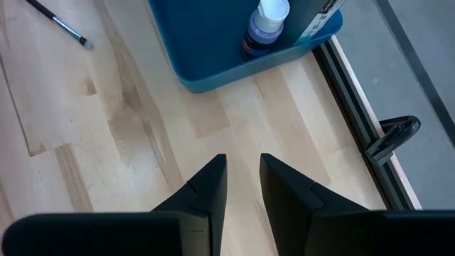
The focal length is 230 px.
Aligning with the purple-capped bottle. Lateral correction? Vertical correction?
Right 2.6 centimetres / up 7.4 centimetres
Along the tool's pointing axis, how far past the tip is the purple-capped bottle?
Approx. 12.1 centimetres
